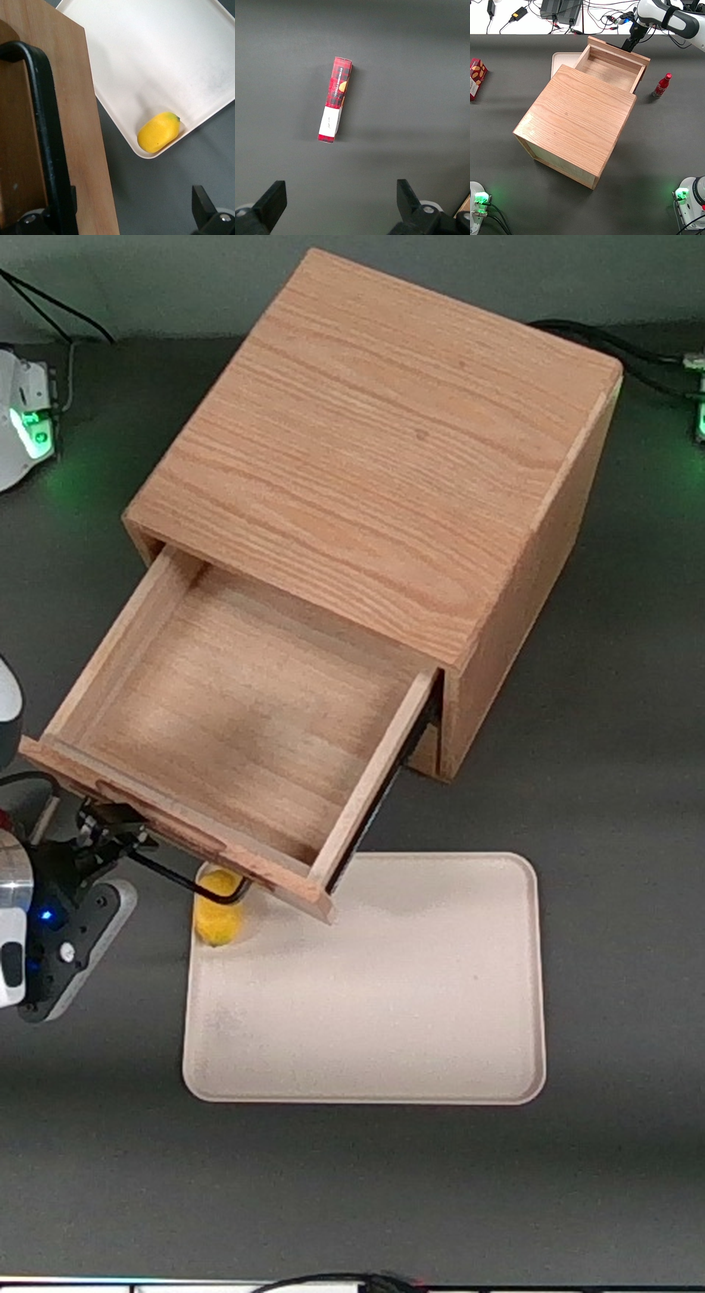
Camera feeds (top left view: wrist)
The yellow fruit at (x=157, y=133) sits 16.5 centimetres from the gripper's fingertips.
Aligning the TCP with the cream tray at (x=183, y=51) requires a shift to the right.
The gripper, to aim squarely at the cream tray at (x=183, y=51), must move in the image up.
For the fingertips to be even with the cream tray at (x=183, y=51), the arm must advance 20.3 centimetres.
